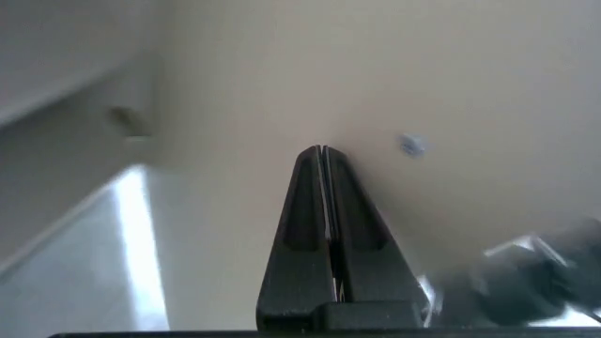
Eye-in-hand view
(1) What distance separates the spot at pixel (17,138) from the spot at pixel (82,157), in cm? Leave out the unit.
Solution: 9.5
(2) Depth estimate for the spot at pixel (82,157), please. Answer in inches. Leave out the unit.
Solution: 22.2
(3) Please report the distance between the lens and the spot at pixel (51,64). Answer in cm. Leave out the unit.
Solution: 35.5
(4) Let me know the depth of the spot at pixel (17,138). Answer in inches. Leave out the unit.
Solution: 20.3
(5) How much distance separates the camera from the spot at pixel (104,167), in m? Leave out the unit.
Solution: 0.579
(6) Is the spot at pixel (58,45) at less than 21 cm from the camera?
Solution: No.
